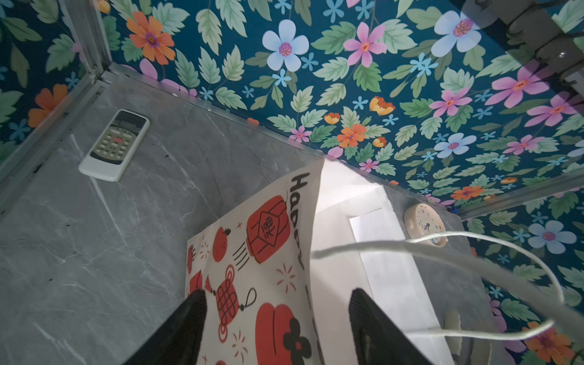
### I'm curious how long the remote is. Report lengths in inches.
around 5.2 inches

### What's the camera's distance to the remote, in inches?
around 13.6 inches

